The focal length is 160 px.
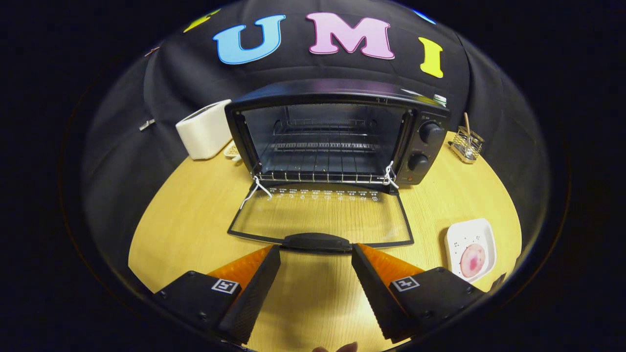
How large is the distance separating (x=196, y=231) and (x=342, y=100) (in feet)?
1.138

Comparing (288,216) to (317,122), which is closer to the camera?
(288,216)

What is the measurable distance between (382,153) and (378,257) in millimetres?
238

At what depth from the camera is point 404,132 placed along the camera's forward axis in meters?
0.199

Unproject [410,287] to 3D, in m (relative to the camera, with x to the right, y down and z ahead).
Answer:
(0.050, 0.066, 0.057)

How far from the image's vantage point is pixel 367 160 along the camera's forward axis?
0.995 feet

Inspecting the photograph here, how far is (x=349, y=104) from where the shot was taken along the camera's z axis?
16.7 centimetres

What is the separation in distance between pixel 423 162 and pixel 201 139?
1.729ft

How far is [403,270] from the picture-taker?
0.279ft

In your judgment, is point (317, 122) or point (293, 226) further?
point (317, 122)

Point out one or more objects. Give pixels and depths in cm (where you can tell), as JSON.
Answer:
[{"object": "small white square plate", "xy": [484, 232]}, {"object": "black toaster oven", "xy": [337, 132]}, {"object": "wooden table", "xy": [186, 215], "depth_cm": 25.9}, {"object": "small wire holder", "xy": [467, 144]}, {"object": "white toaster", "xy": [205, 129], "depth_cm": 35.0}]

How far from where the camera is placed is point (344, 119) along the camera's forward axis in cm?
40.2

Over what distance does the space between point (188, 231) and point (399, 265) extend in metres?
0.350

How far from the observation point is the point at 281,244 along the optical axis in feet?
0.696

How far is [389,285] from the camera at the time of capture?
70mm

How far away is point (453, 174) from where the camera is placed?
1.023ft

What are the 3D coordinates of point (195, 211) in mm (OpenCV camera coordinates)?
(-259, 71, 265)

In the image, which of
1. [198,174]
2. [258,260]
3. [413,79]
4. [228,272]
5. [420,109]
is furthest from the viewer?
[413,79]
